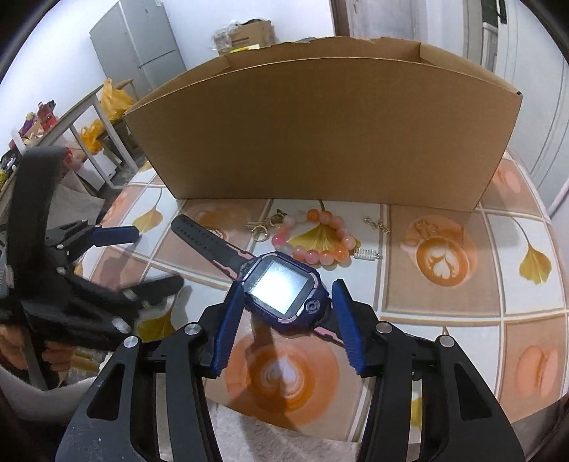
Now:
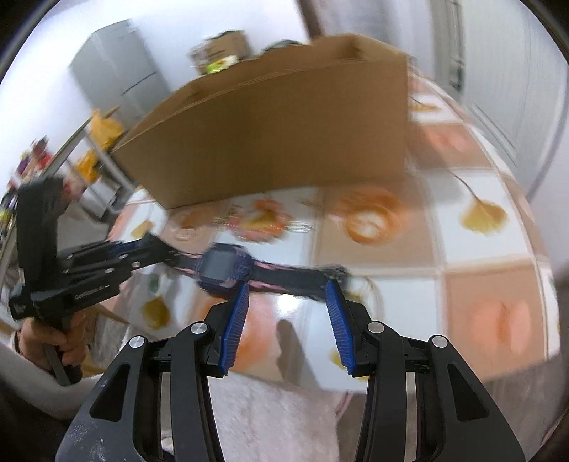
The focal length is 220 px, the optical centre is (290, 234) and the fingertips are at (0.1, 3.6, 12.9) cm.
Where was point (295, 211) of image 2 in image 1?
[359, 233]
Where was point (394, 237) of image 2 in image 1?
[465, 278]
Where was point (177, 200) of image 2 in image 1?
[194, 189]
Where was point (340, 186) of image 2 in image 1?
[407, 209]
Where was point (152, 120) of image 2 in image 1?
[173, 86]
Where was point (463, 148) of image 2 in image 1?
[516, 189]
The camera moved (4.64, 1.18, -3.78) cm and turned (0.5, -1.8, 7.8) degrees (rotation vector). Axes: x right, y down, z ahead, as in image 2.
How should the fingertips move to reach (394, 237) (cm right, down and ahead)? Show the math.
Match in image 1: (465, 278)
Lens distortion: too large to triangulate
Depth by eye ≈ 13.4 cm
Right of the camera ≈ 6.9 cm
Down from the camera ≈ 0.2 cm
Offset = (right, down, depth) − fingertips = (6.9, 0.2, 13.4) − (0.1, 3.6, 12.9) = (6.8, -3.4, 0.5) cm
Between the fingers? no
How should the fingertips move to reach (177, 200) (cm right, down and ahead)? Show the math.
Match in image 1: (194, 189)
Lens distortion: too large to triangulate
Depth by eye ≈ 22.0 cm
Right of the camera ≈ -12.5 cm
Down from the camera ≈ -3.8 cm
Offset = (right, down, depth) − fingertips = (-12.5, -3.8, 22.0) − (0.1, 3.6, 12.9) = (-12.6, -7.4, 9.1) cm
Between the fingers? no
